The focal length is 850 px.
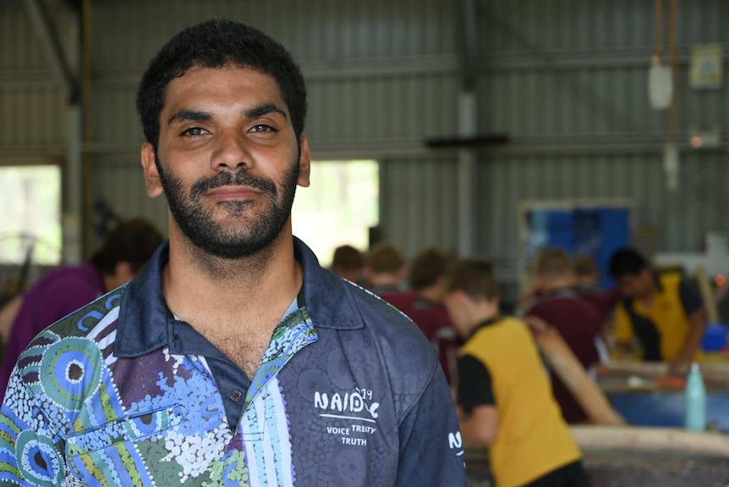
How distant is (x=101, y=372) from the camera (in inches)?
51.9

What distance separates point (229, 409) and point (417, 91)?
1031cm

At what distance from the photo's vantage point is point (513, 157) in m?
11.1

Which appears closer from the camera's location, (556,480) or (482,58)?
(556,480)

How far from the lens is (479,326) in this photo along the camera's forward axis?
119 inches

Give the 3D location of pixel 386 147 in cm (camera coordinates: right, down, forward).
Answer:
(29, -127, 1133)

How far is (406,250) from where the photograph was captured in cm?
1138

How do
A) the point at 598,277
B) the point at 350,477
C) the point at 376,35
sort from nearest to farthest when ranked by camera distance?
the point at 350,477 → the point at 598,277 → the point at 376,35

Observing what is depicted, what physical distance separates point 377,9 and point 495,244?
11.6ft

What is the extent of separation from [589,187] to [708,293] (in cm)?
400

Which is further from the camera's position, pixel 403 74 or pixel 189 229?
pixel 403 74

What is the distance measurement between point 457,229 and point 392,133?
60.8 inches

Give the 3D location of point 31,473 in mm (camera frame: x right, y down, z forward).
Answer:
(-508, 350, 1299)

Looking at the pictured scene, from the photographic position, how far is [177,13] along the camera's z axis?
12023mm

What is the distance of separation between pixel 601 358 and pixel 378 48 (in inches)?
291

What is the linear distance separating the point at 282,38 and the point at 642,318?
307 inches

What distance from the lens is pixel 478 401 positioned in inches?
112

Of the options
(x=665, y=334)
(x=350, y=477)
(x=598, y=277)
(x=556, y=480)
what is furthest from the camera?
(x=598, y=277)

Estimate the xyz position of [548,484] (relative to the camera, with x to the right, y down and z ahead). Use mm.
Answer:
(608, 794, 2811)

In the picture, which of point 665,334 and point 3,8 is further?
point 3,8

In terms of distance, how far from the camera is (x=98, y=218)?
35.1 ft

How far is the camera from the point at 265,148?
1.42m

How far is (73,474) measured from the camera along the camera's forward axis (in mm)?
1305
